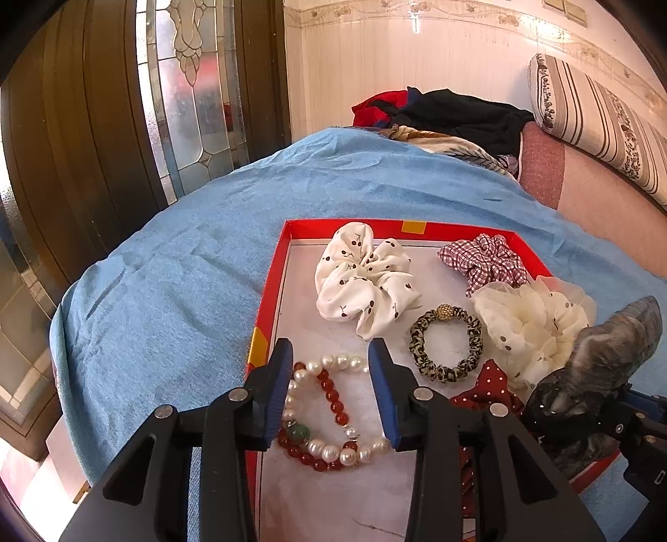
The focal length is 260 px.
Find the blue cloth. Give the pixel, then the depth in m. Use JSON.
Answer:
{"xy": [188, 259], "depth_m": 0.242}

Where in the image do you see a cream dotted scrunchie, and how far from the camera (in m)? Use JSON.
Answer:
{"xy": [534, 325], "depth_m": 0.138}

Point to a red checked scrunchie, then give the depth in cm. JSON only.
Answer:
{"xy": [484, 259], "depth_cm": 18.7}

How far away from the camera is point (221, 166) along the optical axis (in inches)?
30.05

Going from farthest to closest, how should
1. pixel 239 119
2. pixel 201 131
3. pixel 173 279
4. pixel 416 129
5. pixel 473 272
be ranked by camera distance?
pixel 239 119
pixel 201 131
pixel 416 129
pixel 173 279
pixel 473 272

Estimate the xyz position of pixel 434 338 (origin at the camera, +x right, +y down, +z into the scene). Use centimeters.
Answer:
(7.1, 4.1, 16.5)

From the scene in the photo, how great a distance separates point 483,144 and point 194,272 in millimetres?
657

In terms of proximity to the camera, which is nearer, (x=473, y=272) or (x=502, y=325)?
(x=502, y=325)

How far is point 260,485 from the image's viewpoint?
3.94 inches

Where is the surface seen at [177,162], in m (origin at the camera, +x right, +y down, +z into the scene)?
(-0.464, -0.351, 0.613)

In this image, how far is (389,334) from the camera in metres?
0.166

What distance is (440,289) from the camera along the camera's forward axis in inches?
7.84

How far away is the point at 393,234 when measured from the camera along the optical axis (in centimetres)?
24.6

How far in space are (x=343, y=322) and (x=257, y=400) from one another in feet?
0.356

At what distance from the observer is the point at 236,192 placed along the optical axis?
364 mm

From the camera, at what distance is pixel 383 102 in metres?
0.657

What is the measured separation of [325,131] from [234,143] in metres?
0.420

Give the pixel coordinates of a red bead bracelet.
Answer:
[334, 400]

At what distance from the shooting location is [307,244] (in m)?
0.247

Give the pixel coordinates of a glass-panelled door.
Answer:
(196, 84)

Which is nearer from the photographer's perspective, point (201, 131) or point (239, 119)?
point (201, 131)

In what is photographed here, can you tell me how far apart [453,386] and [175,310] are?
221 millimetres

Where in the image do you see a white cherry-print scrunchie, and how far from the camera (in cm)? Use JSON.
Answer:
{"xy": [363, 284], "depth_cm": 15.8}
